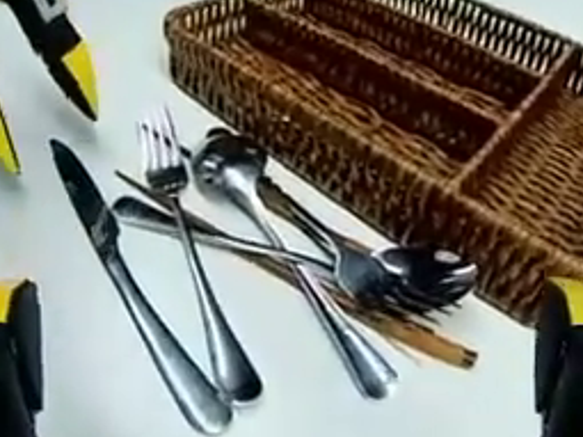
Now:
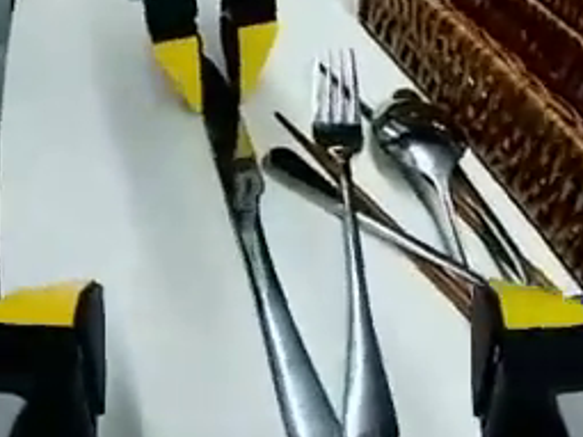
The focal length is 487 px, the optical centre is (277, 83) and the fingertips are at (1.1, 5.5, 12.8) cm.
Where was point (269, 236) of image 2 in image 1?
[128, 263]
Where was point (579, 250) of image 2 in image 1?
[383, 215]
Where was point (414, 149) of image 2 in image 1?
[229, 172]
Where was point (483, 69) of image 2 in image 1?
[268, 96]
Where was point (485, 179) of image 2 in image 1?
[292, 180]
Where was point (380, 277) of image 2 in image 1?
[218, 274]
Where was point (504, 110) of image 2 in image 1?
[294, 123]
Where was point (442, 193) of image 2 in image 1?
[253, 199]
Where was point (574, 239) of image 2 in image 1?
[376, 207]
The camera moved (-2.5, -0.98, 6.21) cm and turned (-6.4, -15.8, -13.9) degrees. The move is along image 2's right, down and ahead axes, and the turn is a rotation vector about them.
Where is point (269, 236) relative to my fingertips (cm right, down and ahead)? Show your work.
Same point in image 1: (128, 263)
Lens distortion: too large to triangulate
Estimated depth ≈ 19.5 cm
Right of the camera ≈ -0.3 cm
Down from the camera ≈ 6.3 cm
Offset = (right, down, depth) - fingertips = (-0.3, 6.3, 19.5) - (1.1, 5.5, 12.8) = (-1.4, 0.8, 6.7) cm
Between the fingers? no
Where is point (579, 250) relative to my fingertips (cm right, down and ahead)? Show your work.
Same point in image 1: (383, 215)
Lens distortion: too large to triangulate
Estimated depth ≈ 17.8 cm
Right of the camera ≈ 13.5 cm
Down from the camera ≈ 7.5 cm
Offset = (right, down, depth) - fingertips = (13.5, 7.5, 17.8) - (1.1, 5.5, 12.8) = (12.4, 2.0, 5.0) cm
Between the fingers? no
